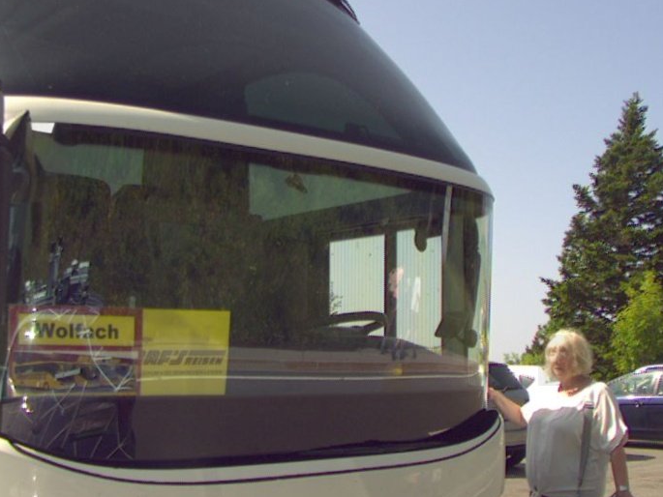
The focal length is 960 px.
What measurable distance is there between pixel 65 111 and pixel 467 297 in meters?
2.34

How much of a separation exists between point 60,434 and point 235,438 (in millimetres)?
618

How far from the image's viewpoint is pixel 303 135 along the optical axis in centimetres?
337

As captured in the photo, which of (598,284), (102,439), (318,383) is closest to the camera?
(102,439)

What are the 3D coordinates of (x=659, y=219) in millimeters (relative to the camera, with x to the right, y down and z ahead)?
(12482, -979, 40035)

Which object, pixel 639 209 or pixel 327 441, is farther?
pixel 639 209

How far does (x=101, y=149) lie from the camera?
9.39 feet

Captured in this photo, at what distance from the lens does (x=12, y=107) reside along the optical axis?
2280mm

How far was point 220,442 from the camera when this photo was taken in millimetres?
3048

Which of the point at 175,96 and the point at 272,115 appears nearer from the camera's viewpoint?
the point at 175,96

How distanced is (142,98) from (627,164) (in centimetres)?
3751

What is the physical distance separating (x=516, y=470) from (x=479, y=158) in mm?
1247

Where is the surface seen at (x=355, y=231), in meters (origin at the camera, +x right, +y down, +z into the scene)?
(0.11, -0.08, 5.08)

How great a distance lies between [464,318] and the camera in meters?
4.53

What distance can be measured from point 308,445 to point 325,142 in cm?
101

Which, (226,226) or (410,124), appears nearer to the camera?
(410,124)

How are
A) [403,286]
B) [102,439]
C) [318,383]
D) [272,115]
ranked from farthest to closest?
[403,286] → [318,383] → [272,115] → [102,439]

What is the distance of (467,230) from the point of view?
14.7 ft

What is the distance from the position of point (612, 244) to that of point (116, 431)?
3644 centimetres

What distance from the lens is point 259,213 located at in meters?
5.35

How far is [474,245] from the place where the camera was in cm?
459

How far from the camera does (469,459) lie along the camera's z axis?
151 inches

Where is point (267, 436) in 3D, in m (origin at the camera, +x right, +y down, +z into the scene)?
(-0.21, 0.60, 3.16)
